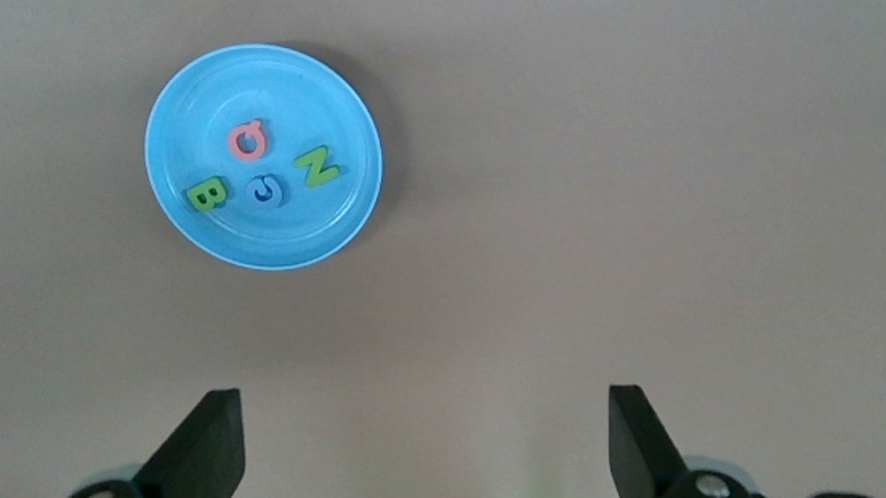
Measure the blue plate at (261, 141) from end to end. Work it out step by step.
True size ≈ 19.7 cm
Edge pixels: (179, 72), (347, 241)
Size in the image = √((347 − 179)² + (241 − 72)²) = 238 px
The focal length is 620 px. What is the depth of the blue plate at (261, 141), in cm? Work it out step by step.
Distance = focal length × true size / size in the image = 620 × 19.7 / 238 = 51.3 cm
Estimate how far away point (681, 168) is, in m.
0.564
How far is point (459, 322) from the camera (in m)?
0.601
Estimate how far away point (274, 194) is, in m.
0.546
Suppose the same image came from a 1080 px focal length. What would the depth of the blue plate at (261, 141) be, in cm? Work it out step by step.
Distance = focal length × true size / size in the image = 1080 × 19.7 / 238 = 89.4 cm
